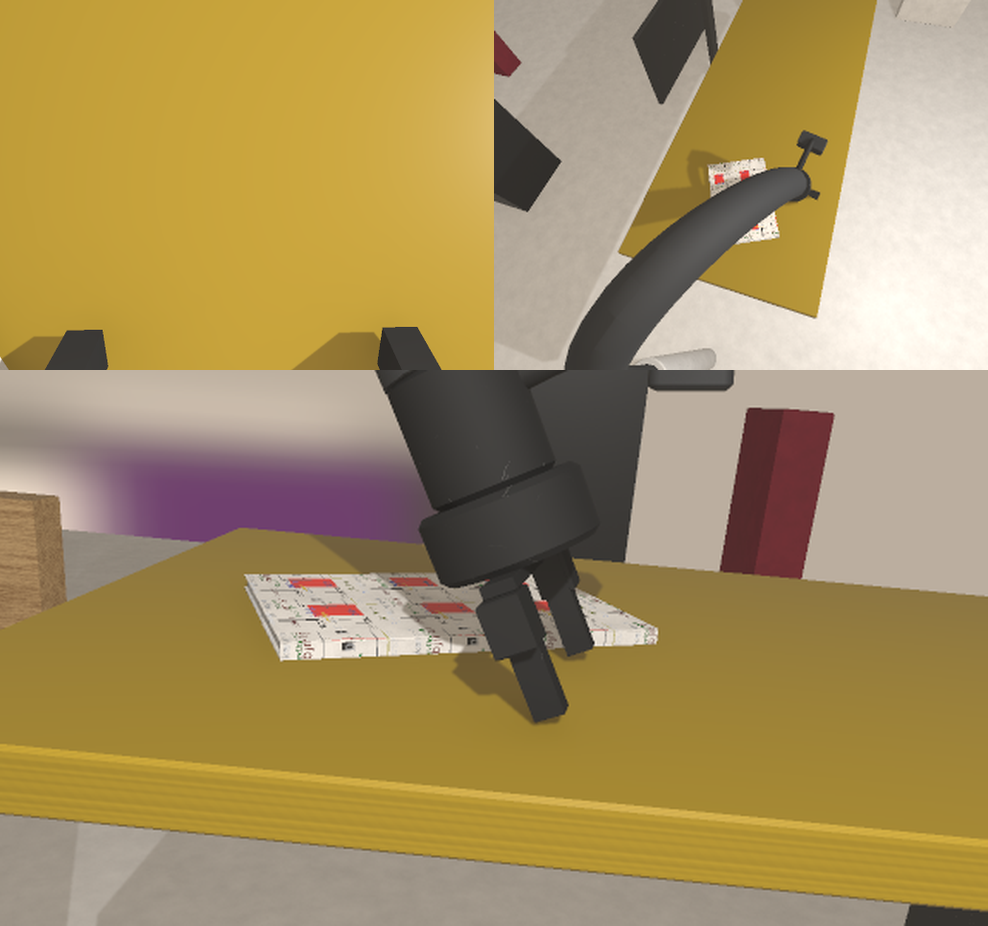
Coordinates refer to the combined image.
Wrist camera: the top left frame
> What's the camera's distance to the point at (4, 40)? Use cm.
About 15.4 centimetres
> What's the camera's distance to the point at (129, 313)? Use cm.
About 14.5 centimetres
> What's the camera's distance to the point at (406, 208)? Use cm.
About 14.6 centimetres
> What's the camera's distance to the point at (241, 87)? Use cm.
About 15.1 centimetres
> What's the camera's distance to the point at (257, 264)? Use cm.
About 14.5 centimetres
